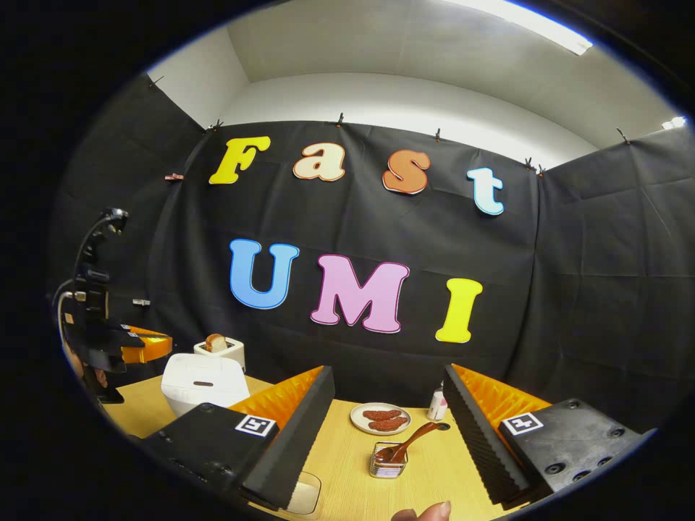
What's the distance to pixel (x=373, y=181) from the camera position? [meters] 0.933 meters
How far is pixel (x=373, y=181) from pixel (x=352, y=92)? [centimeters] 80.5 centimeters
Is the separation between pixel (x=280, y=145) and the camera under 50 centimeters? No
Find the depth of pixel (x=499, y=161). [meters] 0.920 meters
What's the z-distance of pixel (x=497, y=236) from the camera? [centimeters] 85.6 centimeters
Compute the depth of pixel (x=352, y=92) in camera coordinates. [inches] 41.9 inches
